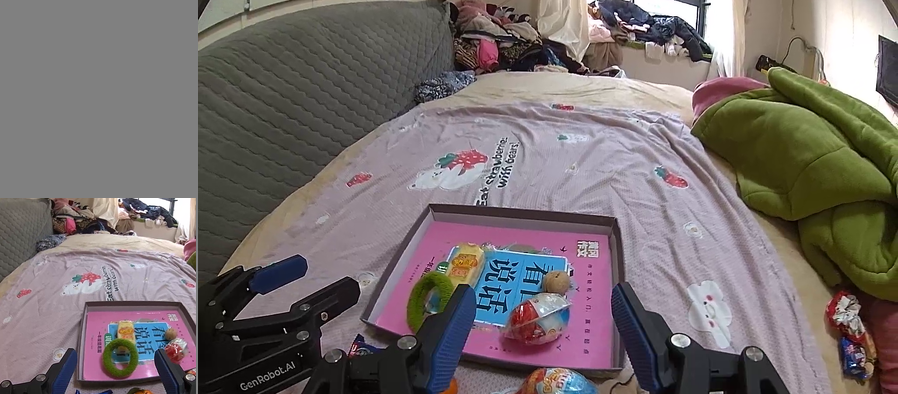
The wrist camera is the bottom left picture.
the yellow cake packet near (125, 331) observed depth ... 29.4 centimetres
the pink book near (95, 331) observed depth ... 32.8 centimetres
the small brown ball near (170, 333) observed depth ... 27.8 centimetres
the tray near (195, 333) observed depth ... 27.7 centimetres
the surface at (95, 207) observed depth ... 195.4 centimetres
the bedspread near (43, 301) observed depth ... 43.2 centimetres
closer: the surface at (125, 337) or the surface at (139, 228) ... the surface at (125, 337)
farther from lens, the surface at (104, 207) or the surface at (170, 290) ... the surface at (104, 207)
